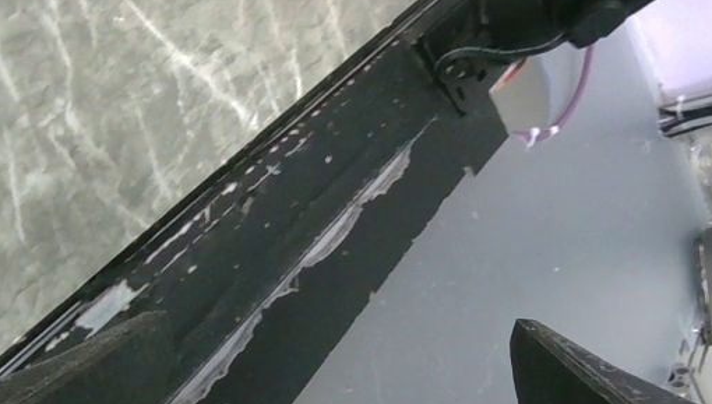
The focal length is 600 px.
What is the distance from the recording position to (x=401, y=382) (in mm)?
399

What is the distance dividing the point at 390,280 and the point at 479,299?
0.097 metres

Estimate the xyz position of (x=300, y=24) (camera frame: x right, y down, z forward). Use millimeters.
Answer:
(-35, -112, 395)

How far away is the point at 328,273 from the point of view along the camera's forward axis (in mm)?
372

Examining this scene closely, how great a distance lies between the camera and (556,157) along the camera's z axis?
22.42 inches

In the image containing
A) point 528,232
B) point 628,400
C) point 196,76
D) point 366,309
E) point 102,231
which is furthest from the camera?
point 528,232

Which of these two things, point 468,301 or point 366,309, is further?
point 468,301

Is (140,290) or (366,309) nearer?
(140,290)

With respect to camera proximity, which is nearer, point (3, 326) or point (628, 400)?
point (628, 400)

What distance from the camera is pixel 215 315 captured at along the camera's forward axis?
32.1 cm

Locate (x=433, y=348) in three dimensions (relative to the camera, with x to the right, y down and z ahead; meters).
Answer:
(0.056, 0.105, 0.425)

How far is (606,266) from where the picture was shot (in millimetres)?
611

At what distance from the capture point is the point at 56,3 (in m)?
0.297

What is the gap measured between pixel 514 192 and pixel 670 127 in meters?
0.358

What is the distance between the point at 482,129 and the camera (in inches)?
19.68

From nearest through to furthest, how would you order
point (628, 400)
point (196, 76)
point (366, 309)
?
point (628, 400), point (196, 76), point (366, 309)

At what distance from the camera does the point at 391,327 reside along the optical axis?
0.400 m

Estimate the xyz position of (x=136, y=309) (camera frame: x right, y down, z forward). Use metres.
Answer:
(-0.109, 0.053, 0.295)

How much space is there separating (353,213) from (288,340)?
0.096 metres

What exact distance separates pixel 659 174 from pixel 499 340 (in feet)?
1.264

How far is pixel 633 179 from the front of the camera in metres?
0.679

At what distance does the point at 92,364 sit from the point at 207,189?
0.779ft

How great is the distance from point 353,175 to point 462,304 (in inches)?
5.35
